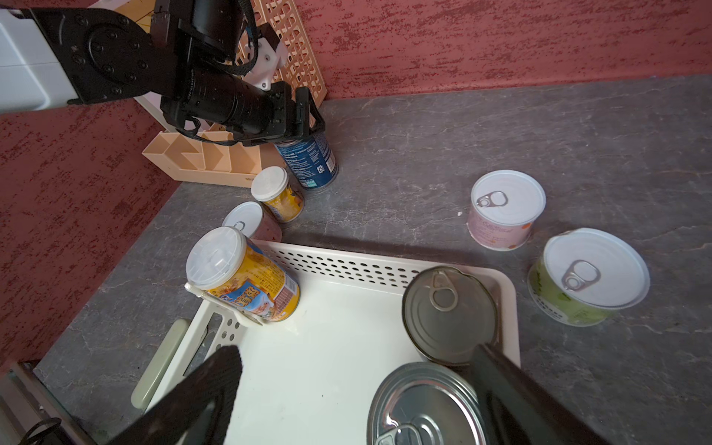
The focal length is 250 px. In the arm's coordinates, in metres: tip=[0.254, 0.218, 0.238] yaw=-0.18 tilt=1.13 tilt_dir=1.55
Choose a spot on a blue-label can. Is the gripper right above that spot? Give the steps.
Blue-label can: pixel (427, 409)
Where the gripper would land: (401, 389)
Gap right in the picture: about 0.016 m
Gap up in the picture: about -0.011 m
Picture right, in the arm's axes = (cos(yaw), sin(yaw)) = (cos(-0.18), sin(-0.18)) = (0.984, -0.179)
Picture up, in the arm's axes = (-sin(yaw), cos(yaw)) = (0.179, 0.984)
Move = gap right * picture right + gap up * picture up = 0.016 * (0.984, -0.179) + (-0.011) * (0.179, 0.984) = (0.014, -0.014) m
New position = tip + move = (0.254, 0.218) + (0.014, -0.014) = (0.268, 0.204) m
Length of the move = sqrt(0.014^2 + (-0.014)^2) = 0.01980 m
Lined up (within 0.02 m)? 0.01980 < 0.02, so yes
